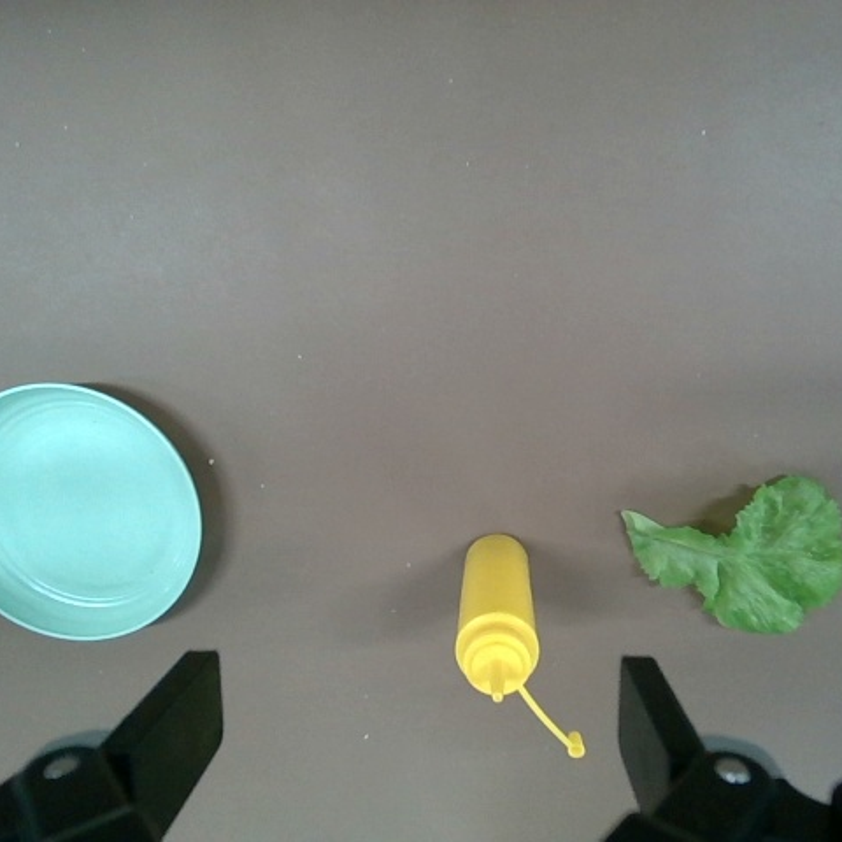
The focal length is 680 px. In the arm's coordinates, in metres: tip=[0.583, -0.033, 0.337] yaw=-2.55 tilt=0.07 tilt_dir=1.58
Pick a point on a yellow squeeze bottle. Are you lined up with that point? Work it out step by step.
Yellow squeeze bottle: pixel (495, 644)
Going straight down, the gripper lands at: (469, 424)
Offset right in the image: about 0.017 m
Offset up in the image: about -0.095 m
Image right, in the arm's axes = (cos(yaw), sin(yaw)) = (cos(-2.55), sin(-2.55)) = (-0.830, -0.558)
Image up, in the arm's axes = (-sin(yaw), cos(yaw)) = (0.558, -0.830)
Move = offset right * image right + offset up * image up = 0.017 * (-0.830, -0.558) + (-0.095) * (0.558, -0.830) = (-0.067, 0.069) m
Target = tip + move = (0.583, -0.033) + (-0.067, 0.069) = (0.516, 0.036) m
Length of the move = sqrt((-0.067)^2 + 0.069^2) = 0.096 m
Lined up (within 0.02 m)? 0.096 >= 0.02, so no
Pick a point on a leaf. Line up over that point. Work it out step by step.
Leaf: pixel (776, 569)
Going straight down, the gripper lands at: (469, 424)
Offset right in the image: about 0.225 m
Offset up in the image: about -0.109 m
Image right, in the arm's axes = (cos(yaw), sin(yaw)) = (cos(-2.55), sin(-2.55)) = (-0.830, -0.558)
Image up, in the arm's axes = (-sin(yaw), cos(yaw)) = (0.558, -0.830)
Move = offset right * image right + offset up * image up = 0.225 * (-0.830, -0.558) + (-0.109) * (0.558, -0.830) = (-0.248, -0.035) m
Target = tip + move = (0.583, -0.033) + (-0.248, -0.035) = (0.335, -0.068) m
Length of the move = sqrt((-0.248)^2 + (-0.035)^2) = 0.250 m
Lined up before moving (within 0.02 m)? 0.250 >= 0.02, so no
